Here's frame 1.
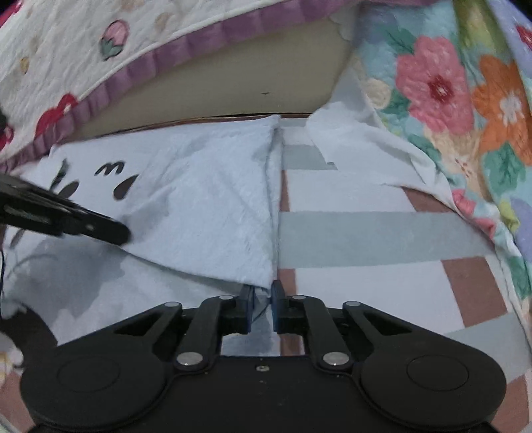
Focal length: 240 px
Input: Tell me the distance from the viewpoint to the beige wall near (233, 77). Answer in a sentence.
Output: I'd estimate 35.7 cm.
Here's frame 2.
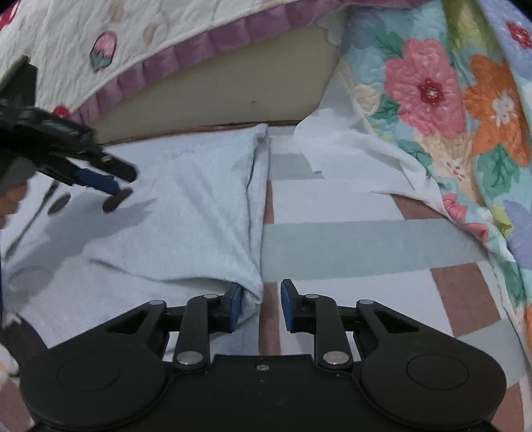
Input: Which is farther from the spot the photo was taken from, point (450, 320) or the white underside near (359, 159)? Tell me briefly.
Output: Farther: the white underside near (359, 159)
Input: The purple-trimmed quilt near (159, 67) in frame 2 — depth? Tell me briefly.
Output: 31.8 cm from the camera.
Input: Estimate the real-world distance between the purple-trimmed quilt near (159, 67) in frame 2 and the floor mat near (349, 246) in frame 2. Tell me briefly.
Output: roughly 38.9 cm
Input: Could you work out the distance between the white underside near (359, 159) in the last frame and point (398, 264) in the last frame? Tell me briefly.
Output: 17.1 cm or so.
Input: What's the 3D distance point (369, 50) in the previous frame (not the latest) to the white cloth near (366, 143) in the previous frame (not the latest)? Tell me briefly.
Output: roughly 15.8 cm
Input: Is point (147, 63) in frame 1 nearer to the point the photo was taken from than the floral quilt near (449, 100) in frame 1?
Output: No.
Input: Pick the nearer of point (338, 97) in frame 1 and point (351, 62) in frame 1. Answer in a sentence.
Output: Point (351, 62) in frame 1 is the nearer one.
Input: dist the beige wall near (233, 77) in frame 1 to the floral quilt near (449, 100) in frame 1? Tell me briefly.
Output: Around 35.5 cm, point to point.
